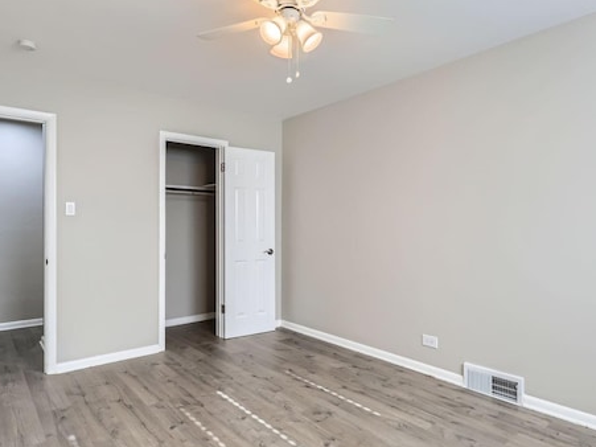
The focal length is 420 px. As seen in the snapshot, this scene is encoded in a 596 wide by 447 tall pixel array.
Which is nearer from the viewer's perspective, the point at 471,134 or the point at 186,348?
the point at 471,134

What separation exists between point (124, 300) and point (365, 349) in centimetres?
241

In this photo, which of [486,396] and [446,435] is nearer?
[446,435]

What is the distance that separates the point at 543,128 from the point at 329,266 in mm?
2455

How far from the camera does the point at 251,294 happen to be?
4921mm

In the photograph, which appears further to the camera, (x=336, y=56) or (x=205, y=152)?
(x=205, y=152)

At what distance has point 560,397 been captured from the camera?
2.77 metres

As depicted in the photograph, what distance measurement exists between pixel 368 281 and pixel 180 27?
2.75 metres

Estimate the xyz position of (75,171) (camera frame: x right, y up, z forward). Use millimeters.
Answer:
(-1993, 464, 3736)

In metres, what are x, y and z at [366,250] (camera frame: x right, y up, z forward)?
(0.69, -0.28, 4.18)

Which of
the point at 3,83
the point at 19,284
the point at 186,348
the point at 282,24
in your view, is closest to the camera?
the point at 282,24

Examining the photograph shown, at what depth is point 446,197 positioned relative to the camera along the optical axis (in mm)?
3496

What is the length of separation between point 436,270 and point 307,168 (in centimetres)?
206

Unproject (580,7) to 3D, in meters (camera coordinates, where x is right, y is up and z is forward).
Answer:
(1.74, 1.33, 2.61)

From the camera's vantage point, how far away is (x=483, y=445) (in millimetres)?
2427

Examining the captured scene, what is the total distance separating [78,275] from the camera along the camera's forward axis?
3.74 metres

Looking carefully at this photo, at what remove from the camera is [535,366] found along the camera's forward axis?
9.53ft

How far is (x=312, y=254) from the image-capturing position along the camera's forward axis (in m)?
4.86

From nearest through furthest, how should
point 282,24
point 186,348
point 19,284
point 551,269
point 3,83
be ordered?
point 282,24, point 551,269, point 3,83, point 186,348, point 19,284

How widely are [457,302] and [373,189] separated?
4.41 ft

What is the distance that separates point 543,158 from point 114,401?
3.53 meters

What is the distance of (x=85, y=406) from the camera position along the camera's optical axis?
292cm

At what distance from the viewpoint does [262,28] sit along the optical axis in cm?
237
